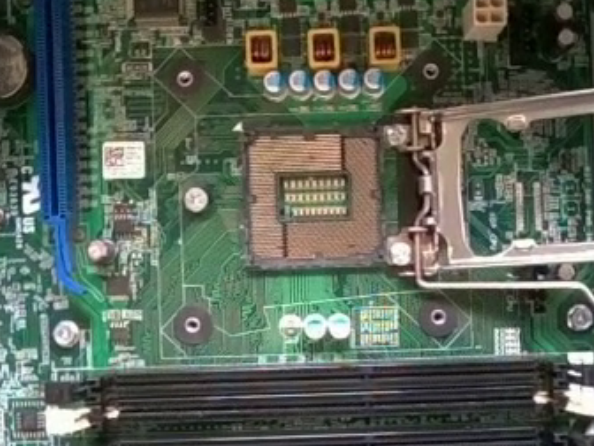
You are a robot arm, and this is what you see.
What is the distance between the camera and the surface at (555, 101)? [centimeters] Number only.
19.9
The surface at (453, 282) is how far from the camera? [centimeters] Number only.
21.1
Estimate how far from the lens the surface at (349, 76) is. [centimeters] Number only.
21.0
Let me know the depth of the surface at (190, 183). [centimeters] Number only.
21.6
